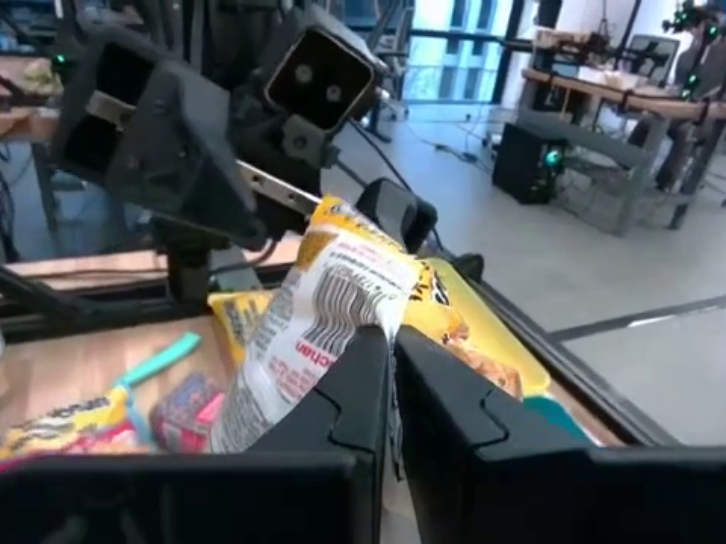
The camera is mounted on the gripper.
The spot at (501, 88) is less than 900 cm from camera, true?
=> Yes.
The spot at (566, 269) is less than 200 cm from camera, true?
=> No.
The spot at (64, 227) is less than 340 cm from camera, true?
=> Yes.
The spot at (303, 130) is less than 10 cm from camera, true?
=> No.
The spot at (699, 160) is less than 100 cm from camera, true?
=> No.
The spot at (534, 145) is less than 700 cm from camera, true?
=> Yes.
